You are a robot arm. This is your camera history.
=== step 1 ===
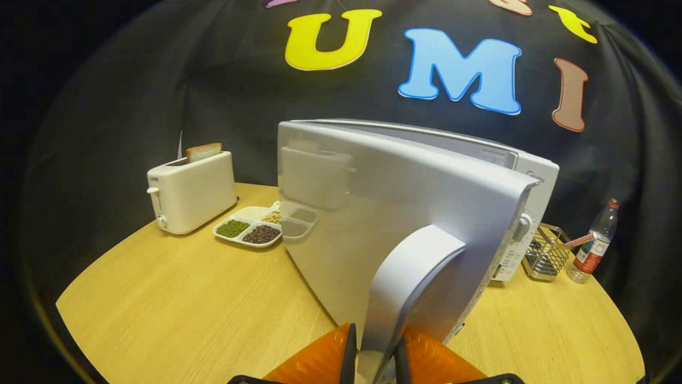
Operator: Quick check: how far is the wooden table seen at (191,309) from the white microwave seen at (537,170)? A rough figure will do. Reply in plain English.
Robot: The distance of the wooden table seen at (191,309) from the white microwave seen at (537,170) is about 0.52m.
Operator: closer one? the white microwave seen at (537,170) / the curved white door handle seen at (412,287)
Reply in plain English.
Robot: Depth-wise, of the white microwave seen at (537,170) and the curved white door handle seen at (412,287), the nearer is the curved white door handle.
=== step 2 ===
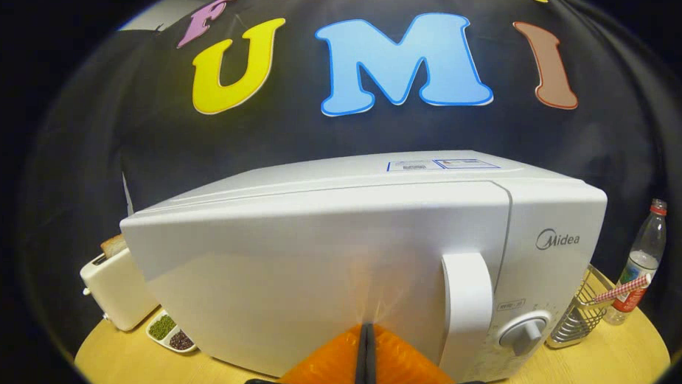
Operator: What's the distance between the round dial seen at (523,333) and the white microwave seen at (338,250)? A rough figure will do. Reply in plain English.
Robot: Between the round dial seen at (523,333) and the white microwave seen at (338,250), the distance is 0.13m.
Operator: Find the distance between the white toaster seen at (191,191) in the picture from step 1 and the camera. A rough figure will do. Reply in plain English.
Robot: The camera's distance to the white toaster seen at (191,191) in the picture from step 1 comes out to 0.44m.
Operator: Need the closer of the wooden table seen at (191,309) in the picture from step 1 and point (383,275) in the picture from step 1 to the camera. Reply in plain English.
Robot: Comparing the wooden table seen at (191,309) in the picture from step 1 with point (383,275) in the picture from step 1, the nearer to the camera is point (383,275) in the picture from step 1.
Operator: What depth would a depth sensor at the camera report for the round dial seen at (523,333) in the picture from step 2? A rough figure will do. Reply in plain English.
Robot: The camera's distance to the round dial seen at (523,333) in the picture from step 2 comes out to 0.09m.
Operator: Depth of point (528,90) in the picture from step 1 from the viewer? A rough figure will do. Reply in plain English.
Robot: The picture puts point (528,90) in the picture from step 1 at a depth of 0.47m.
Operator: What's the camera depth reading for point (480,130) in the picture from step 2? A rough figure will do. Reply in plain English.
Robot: Point (480,130) in the picture from step 2 sits 0.41m from the camera.
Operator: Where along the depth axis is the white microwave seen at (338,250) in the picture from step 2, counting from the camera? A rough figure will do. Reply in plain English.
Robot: The estimated depth of the white microwave seen at (338,250) in the picture from step 2 from the camera is 0.11m.
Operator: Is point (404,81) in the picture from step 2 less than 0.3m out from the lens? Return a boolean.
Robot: false
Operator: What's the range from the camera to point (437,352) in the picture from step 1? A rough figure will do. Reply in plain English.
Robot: The scene depth at point (437,352) in the picture from step 1 is 0.08m.
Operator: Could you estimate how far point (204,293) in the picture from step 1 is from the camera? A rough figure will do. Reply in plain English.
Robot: The depth of point (204,293) in the picture from step 1 is 0.29m.
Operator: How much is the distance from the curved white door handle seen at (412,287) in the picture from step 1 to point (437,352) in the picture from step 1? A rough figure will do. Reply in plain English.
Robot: The distance separating the curved white door handle seen at (412,287) in the picture from step 1 and point (437,352) in the picture from step 1 is roughly 0.04m.
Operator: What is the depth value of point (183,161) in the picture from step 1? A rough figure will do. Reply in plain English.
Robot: From where the picture was taken, point (183,161) in the picture from step 1 is about 0.44m away.
